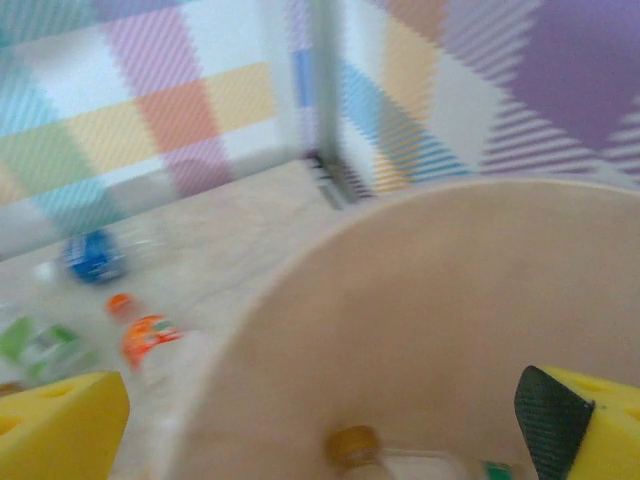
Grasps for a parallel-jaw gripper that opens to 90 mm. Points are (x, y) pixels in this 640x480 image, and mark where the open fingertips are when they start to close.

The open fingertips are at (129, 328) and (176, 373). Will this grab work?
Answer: Yes

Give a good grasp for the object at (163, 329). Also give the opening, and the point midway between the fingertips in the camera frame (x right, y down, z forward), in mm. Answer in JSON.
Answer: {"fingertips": [[119, 372], [189, 323]], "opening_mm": 85, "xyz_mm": [-174, 116, 427]}

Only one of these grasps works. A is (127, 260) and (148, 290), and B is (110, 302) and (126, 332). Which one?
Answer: B

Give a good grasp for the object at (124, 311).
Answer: [[108, 326], [145, 297]]

